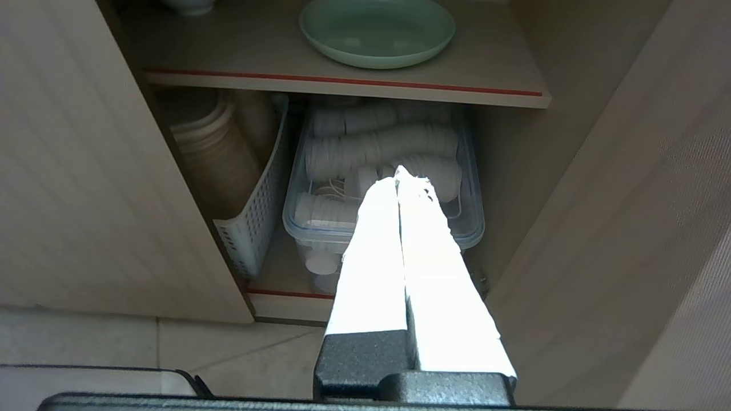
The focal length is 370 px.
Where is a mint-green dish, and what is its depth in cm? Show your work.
Location: (372, 33)
Edge pixels: (304, 34), (453, 34)
Size in the image = 453 - 304 = 149 px
Actual size: about 19.2 cm
Distance from the camera = focal length * actual size / size in the image = 370 * 19.2 / 149 = 47.7 cm
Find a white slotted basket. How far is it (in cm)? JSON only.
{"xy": [244, 232], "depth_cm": 61.6}
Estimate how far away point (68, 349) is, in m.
0.714
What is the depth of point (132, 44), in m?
0.463
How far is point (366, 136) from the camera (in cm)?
69.1
